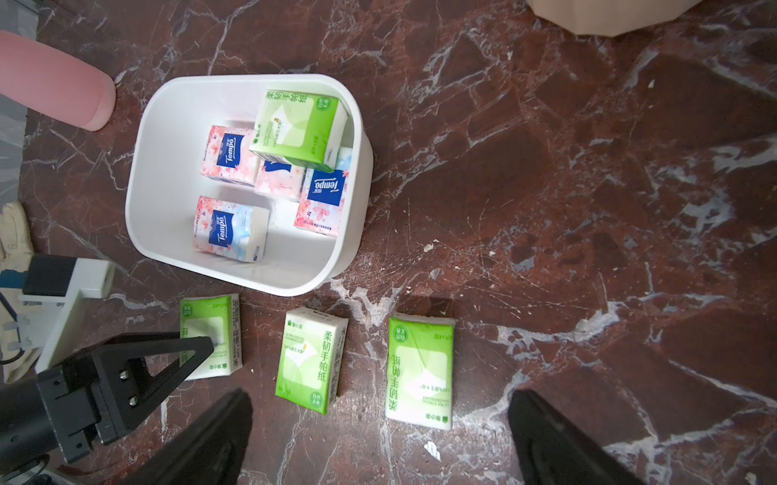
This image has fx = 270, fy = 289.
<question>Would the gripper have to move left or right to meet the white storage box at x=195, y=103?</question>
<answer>left</answer>
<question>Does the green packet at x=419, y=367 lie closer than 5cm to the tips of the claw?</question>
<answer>no</answer>
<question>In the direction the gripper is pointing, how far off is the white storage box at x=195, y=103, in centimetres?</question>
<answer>25.4cm</answer>
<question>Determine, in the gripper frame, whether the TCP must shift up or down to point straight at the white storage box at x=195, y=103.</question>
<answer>up</answer>
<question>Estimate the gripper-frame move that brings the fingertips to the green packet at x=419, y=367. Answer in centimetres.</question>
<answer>right by 3.0cm, down by 8.5cm, forward by 8.5cm</answer>
